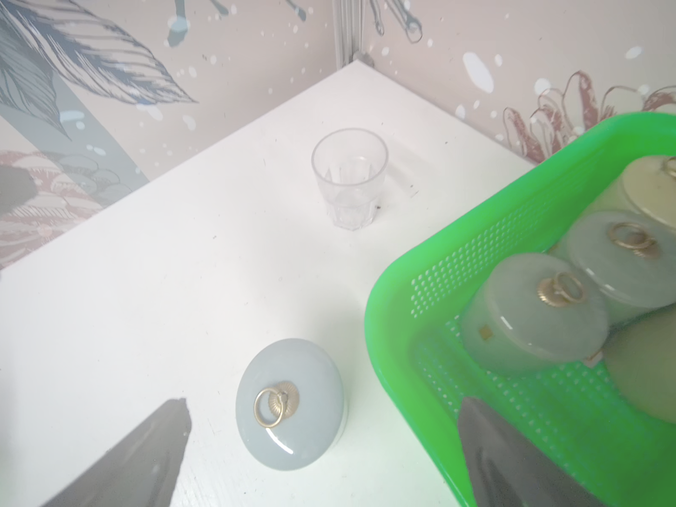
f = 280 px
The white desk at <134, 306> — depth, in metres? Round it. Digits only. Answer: 0.34
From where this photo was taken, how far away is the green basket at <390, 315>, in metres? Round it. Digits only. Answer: 0.23
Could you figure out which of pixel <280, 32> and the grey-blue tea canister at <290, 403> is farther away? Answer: pixel <280, 32>
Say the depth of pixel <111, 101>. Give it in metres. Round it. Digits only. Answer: 0.39
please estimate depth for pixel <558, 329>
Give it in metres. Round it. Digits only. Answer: 0.21
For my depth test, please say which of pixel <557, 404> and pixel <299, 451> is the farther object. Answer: pixel <557, 404>
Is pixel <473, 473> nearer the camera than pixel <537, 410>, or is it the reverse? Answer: pixel <473, 473>
